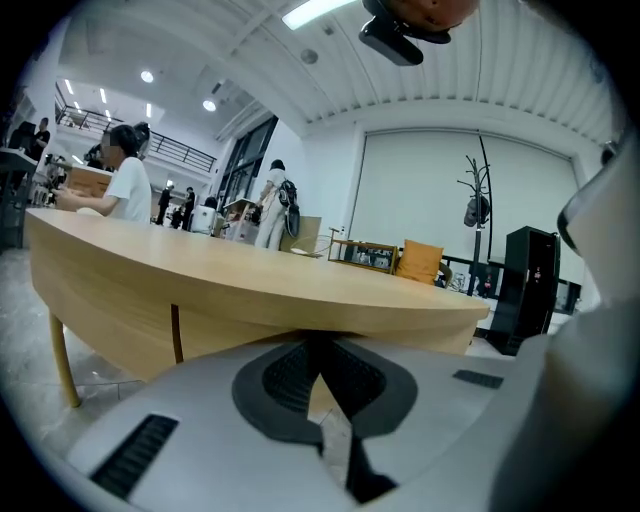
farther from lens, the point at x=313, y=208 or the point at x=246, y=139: the point at x=246, y=139
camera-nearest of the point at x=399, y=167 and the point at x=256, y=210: the point at x=399, y=167
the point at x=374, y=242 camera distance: 1.9 m
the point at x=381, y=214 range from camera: 1.9 m
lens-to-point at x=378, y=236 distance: 1.9 m
